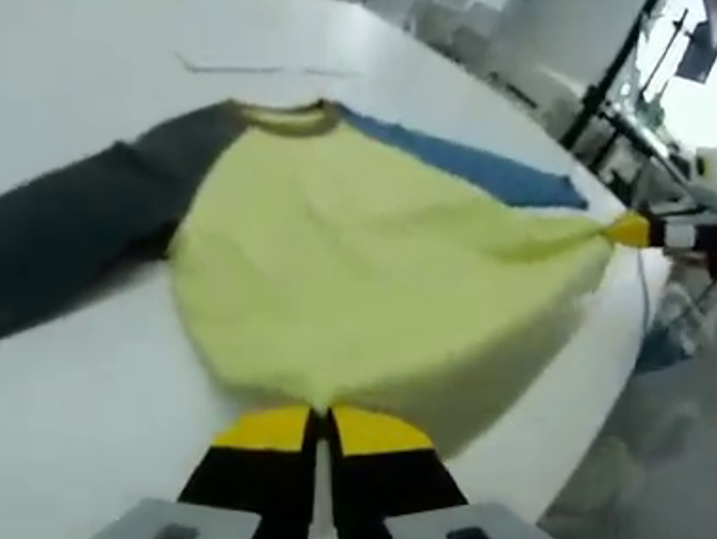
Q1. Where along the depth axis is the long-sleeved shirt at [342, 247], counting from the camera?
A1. 11.8 in

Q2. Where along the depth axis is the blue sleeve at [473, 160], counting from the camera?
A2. 20.6 in

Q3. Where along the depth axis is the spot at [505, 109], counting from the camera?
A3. 32.1 in

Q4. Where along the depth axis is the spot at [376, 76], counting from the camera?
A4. 24.8 in

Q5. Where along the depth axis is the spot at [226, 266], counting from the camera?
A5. 9.6 in

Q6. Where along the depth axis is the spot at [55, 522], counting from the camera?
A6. 4.5 in

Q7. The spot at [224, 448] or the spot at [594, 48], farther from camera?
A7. The spot at [594, 48]

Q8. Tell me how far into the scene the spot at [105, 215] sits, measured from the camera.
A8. 9.2 in

